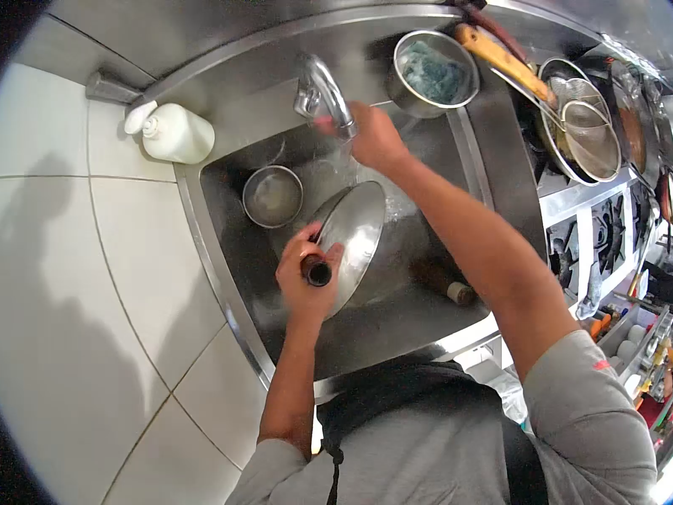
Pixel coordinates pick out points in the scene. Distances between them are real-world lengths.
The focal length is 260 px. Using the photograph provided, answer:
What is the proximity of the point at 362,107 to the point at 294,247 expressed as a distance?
0.740 ft

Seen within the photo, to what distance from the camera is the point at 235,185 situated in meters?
0.624

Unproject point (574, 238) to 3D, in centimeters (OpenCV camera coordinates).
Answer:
(68.6, -3.6, 51.2)

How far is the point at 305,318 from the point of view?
35.6 centimetres

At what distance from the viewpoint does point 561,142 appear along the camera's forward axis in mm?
355

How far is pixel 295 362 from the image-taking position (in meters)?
0.356

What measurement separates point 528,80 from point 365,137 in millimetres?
276

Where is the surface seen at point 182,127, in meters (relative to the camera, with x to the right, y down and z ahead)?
(-0.238, -0.185, 0.306)

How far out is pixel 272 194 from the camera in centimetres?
71.2

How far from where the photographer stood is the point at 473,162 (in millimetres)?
446

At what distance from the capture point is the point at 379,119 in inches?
12.96

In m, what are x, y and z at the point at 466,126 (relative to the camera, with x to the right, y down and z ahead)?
(0.257, -0.255, 0.426)

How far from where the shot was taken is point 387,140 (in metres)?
0.326

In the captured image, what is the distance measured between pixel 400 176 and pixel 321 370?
24.68 inches

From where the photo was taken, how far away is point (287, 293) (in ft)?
1.202
